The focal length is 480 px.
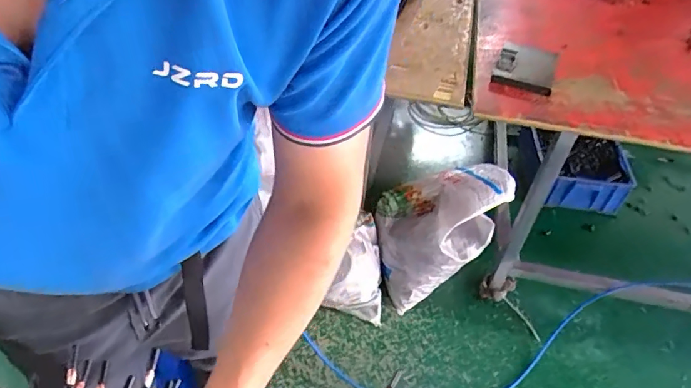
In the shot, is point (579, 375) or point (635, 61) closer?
point (635, 61)

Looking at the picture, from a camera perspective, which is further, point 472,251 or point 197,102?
point 472,251

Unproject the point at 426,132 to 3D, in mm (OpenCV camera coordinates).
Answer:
(400, -304, 2353)

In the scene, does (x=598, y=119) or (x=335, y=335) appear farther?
(x=335, y=335)

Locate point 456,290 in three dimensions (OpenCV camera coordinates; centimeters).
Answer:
(39.4, 34.1, 169.2)

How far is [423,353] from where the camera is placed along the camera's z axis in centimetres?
150.2

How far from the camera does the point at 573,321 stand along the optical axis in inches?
60.97

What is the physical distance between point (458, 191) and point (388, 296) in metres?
0.436

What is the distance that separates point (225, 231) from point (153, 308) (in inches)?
5.50

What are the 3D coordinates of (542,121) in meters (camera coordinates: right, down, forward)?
(0.435, -0.161, 1.053)

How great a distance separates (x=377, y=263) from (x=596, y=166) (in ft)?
3.375

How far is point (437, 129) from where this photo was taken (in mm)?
2356

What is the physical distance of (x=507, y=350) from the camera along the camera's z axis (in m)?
1.508

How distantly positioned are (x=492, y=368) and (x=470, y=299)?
0.812 feet

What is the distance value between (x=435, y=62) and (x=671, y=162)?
4.911 ft

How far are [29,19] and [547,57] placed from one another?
3.983 ft

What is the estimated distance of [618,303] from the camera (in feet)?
5.141

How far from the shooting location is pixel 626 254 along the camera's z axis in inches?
74.27

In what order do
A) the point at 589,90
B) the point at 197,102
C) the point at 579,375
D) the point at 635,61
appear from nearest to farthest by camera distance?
the point at 197,102, the point at 589,90, the point at 635,61, the point at 579,375

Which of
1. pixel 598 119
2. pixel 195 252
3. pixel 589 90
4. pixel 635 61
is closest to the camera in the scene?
pixel 195 252

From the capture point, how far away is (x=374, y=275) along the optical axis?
160.2 centimetres

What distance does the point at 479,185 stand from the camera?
169.5 cm

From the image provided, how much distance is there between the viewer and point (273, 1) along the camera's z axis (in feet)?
0.869
